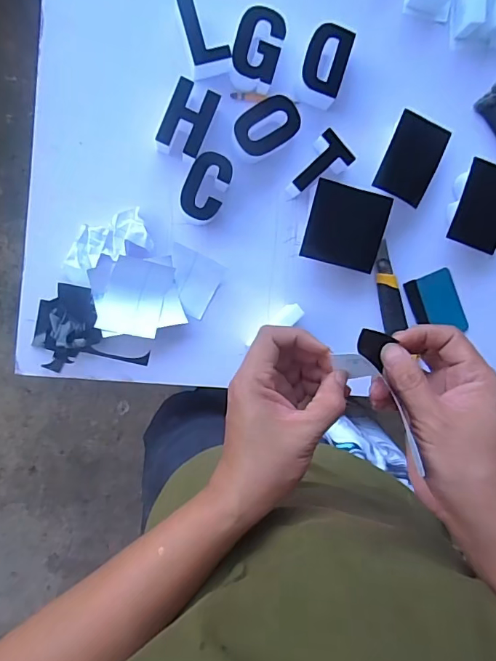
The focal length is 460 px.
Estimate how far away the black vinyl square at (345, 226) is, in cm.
59.4
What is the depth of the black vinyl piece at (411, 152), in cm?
59.9
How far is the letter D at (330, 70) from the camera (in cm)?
58.7
